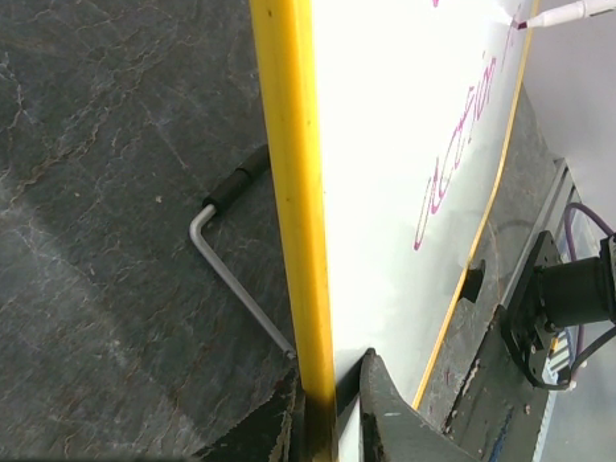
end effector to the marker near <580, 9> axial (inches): 9
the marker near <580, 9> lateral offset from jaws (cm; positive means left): -14
